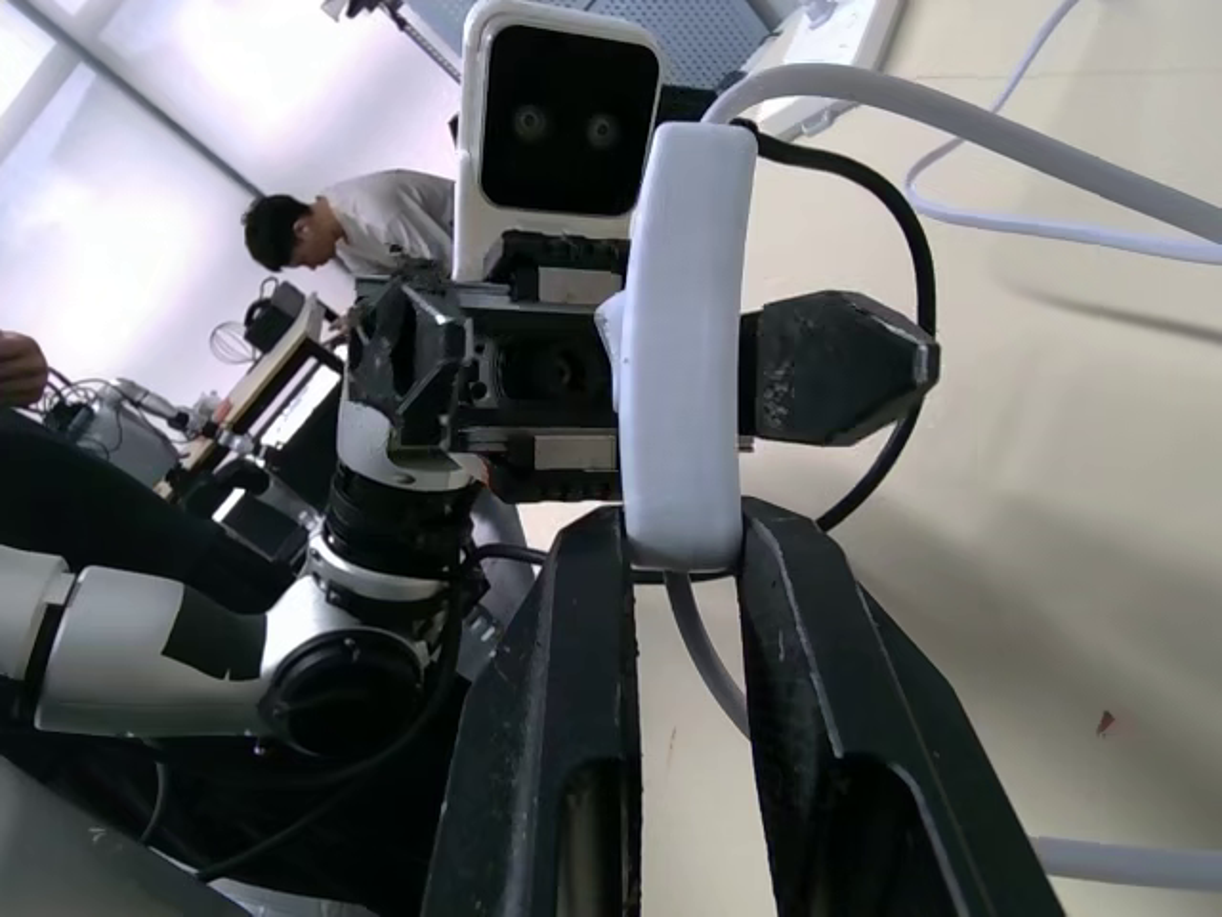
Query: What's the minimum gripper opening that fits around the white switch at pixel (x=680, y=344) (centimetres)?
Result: ~1.4 centimetres.
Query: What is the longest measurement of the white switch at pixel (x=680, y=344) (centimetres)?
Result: ~5.3 centimetres.
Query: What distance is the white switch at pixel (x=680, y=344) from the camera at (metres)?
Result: ~0.087 metres.
